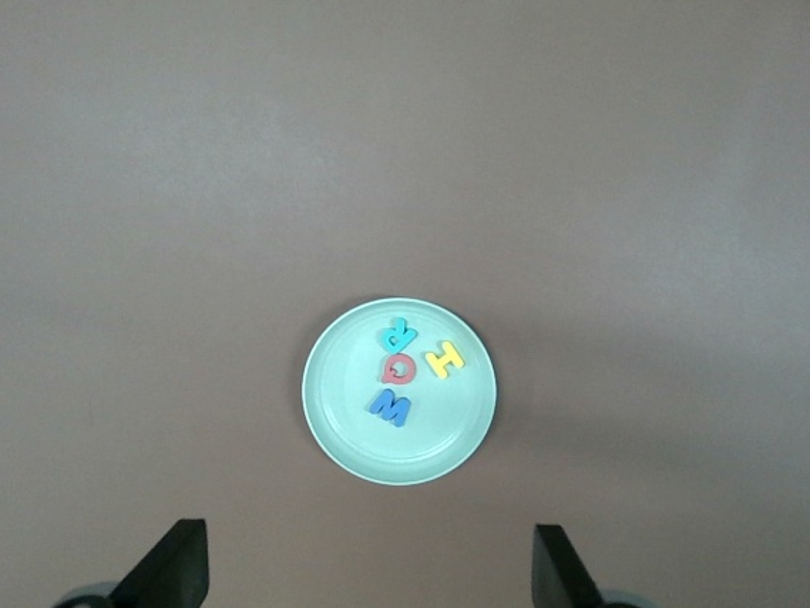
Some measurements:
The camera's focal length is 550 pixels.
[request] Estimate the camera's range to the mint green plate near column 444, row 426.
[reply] From the lens, the mint green plate near column 444, row 426 is about 595 mm away.
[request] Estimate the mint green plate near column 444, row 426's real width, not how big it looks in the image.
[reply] The mint green plate near column 444, row 426 has a width of 199 mm.
